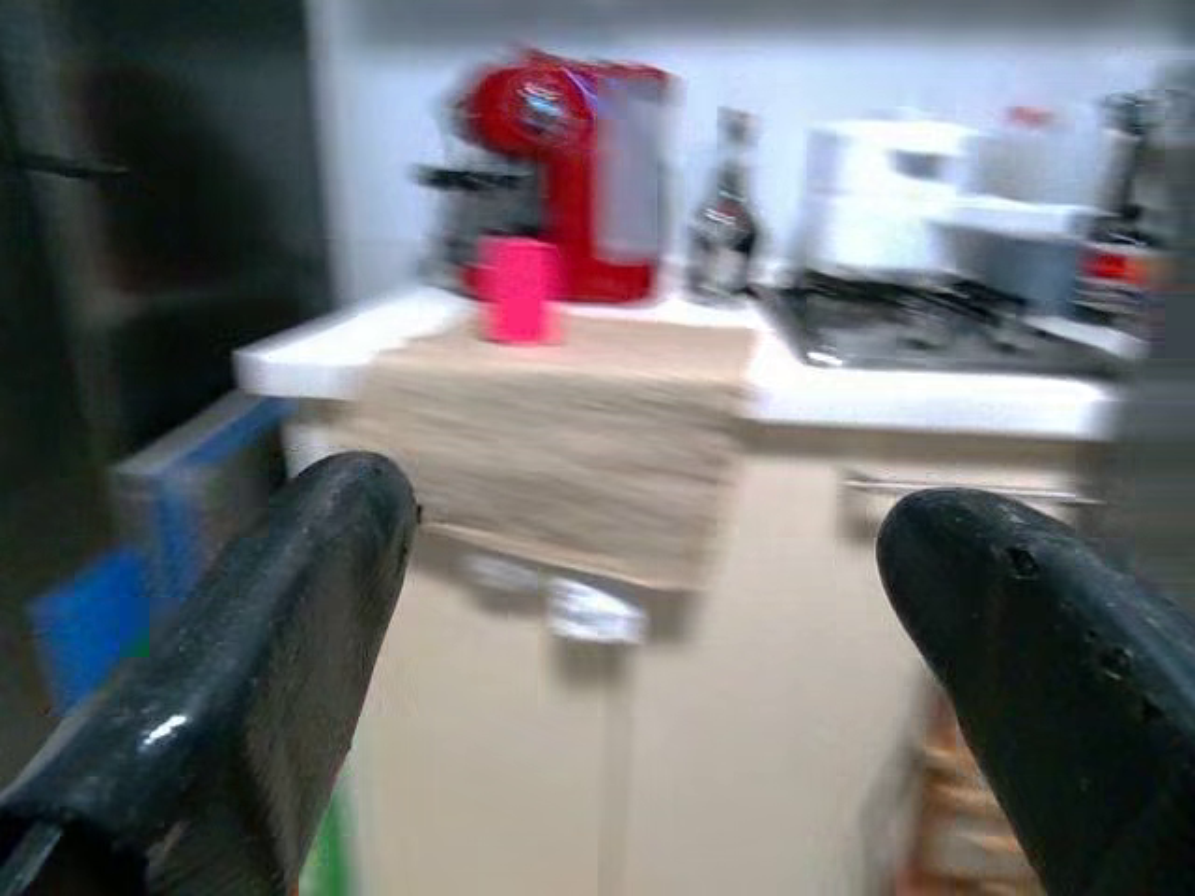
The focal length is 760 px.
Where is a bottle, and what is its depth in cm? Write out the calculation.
Position in the image: (723, 232)
Edge pixels: (702, 202), (755, 215)
Span in the image = sqrt((755 - 702)**2 + (215 - 202)**2) = 55 px
Real span ~ 6.9 cm
Depth = focal length * real span / span in the image = 760 * 6.9 / 55 = 95.3 cm
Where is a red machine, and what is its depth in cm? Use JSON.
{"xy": [566, 122], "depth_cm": 83.9}
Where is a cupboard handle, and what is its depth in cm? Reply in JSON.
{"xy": [856, 480], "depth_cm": 60.3}
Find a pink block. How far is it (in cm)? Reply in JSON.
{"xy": [512, 288], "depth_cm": 65.8}
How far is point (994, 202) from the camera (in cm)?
80.7
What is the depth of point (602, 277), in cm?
89.9
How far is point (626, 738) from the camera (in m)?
0.719
